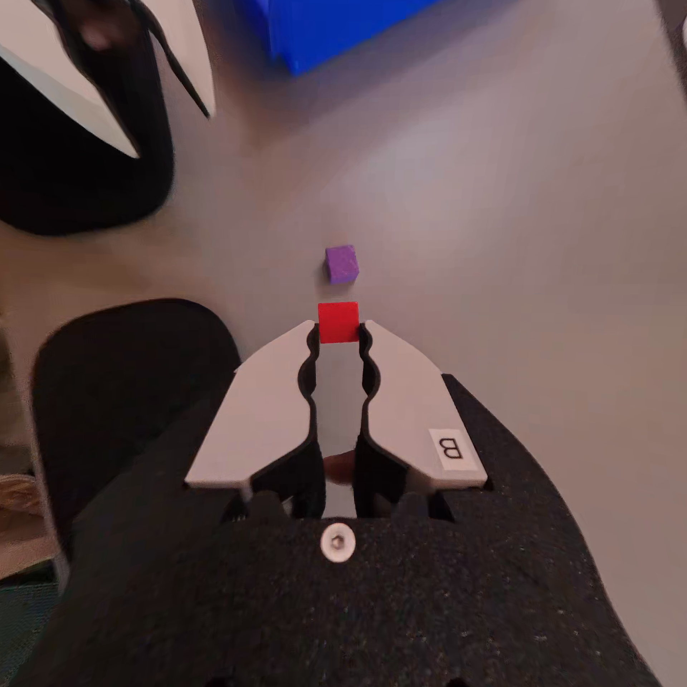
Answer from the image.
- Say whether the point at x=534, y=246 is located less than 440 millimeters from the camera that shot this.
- Yes
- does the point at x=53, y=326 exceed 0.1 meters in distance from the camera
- Yes
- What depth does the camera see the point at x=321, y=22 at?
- 19.8 centimeters
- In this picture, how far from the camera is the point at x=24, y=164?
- 18.7 centimeters
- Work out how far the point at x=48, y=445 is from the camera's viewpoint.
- 17.5 centimeters
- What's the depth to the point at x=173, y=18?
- 12.0 centimeters
